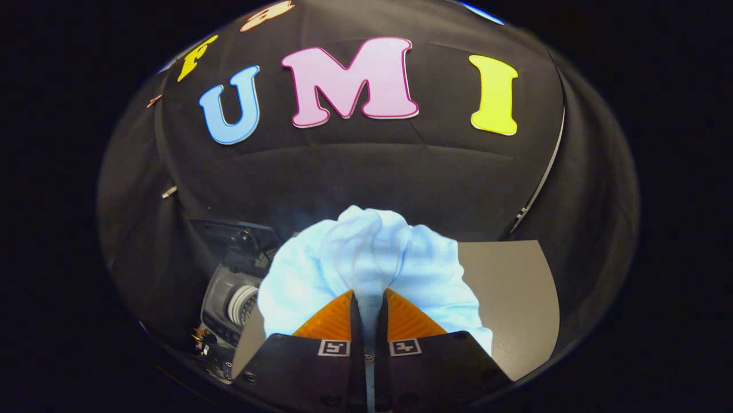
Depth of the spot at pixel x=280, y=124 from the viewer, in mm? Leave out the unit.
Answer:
450
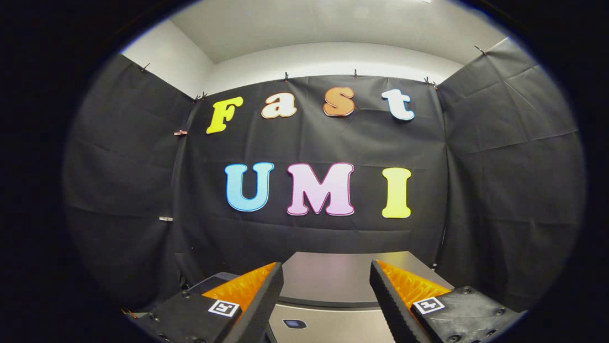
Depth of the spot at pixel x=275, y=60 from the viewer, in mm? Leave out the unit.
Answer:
1350
